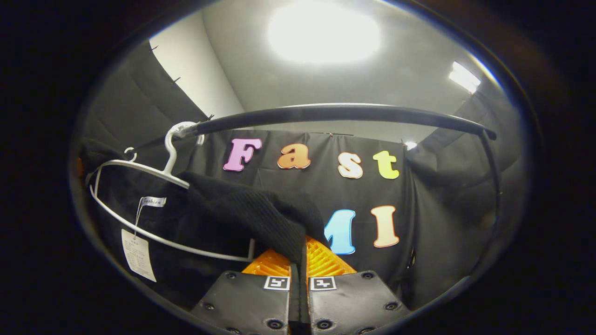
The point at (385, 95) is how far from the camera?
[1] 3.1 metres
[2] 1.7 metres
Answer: 2
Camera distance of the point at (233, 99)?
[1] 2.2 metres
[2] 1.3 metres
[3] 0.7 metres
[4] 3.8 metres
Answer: 1
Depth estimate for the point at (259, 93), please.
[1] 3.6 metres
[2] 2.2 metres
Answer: 2
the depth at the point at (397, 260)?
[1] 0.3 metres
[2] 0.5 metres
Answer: 2
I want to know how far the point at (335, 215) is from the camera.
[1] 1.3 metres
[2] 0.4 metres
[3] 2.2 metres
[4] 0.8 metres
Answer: 4
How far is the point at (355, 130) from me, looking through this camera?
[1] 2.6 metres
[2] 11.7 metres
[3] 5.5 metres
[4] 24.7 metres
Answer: 1
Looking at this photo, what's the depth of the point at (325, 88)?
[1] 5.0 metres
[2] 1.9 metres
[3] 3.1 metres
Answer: 2
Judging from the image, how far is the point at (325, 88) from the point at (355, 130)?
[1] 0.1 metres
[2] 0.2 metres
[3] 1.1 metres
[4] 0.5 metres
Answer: 3
